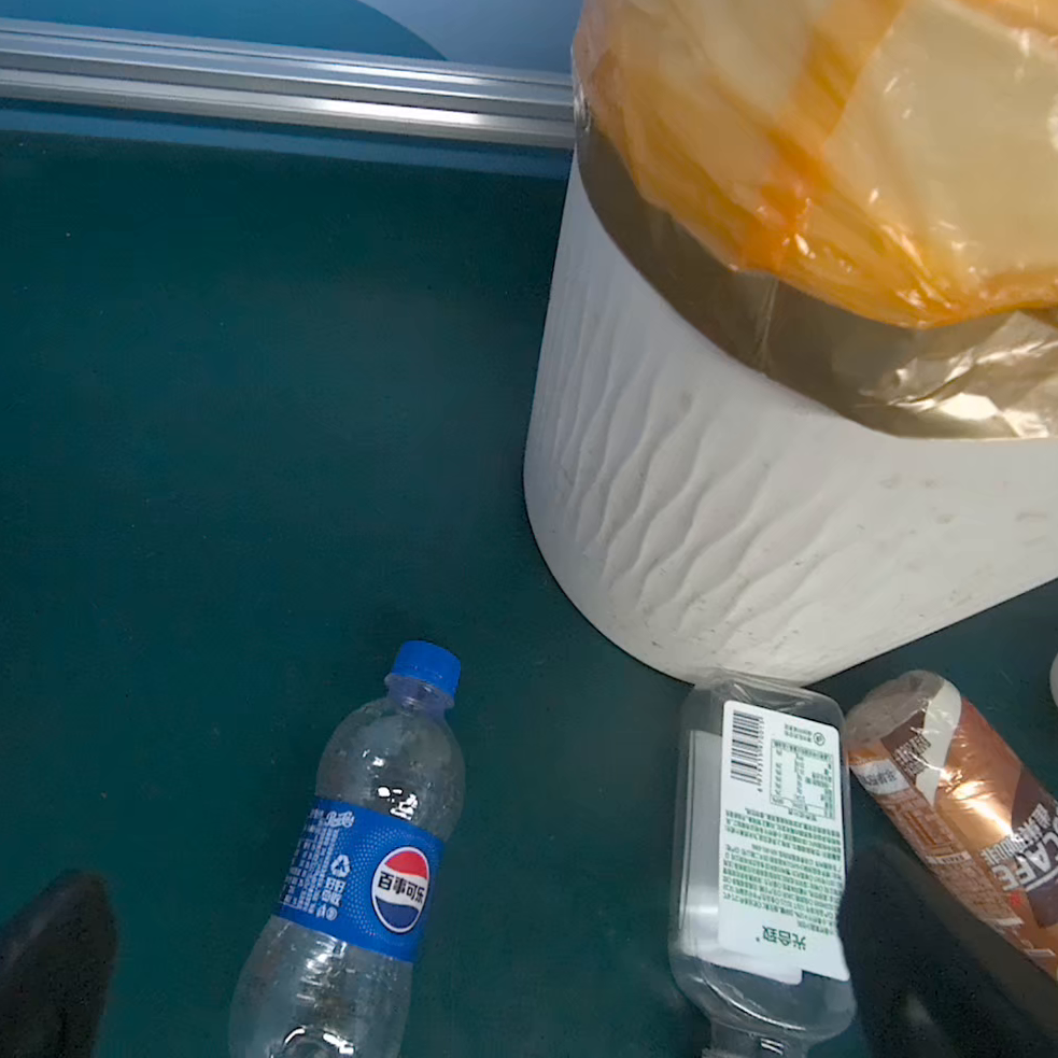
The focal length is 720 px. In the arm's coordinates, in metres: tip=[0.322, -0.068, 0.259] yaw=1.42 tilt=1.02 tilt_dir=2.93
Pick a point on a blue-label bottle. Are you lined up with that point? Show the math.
Blue-label bottle: at (361, 873)
Going straight down, the gripper lands at: (399, 940)
Gap right in the picture ≈ -0.015 m
Gap up in the picture ≈ 0.019 m
Picture right, in the arm's axes = (cos(yaw), sin(yaw)) = (cos(1.42), sin(1.42)) = (0.150, 0.989)
Picture up, in the arm's axes = (-sin(yaw), cos(yaw)) = (-0.989, 0.150)
Move = gap right × picture right + gap up × picture up = -0.015 × (0.150, 0.989) + 0.019 × (-0.989, 0.150) = (-0.021, -0.012) m
Target = tip + move = (0.322, -0.068) + (-0.021, -0.012) = (0.301, -0.080) m
Length of the move = √((-0.021)² + (-0.012)²) = 0.024 m
Lined up (within 0.02 m)? 0.024 ≥ 0.02, so no
